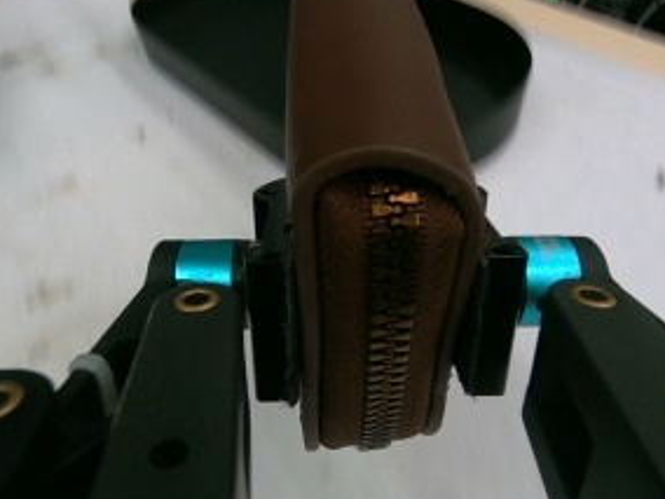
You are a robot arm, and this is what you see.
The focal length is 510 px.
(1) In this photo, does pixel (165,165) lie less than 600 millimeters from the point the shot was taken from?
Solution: Yes
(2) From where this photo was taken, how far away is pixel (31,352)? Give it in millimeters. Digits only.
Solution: 206
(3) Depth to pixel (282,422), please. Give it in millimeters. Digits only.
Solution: 177
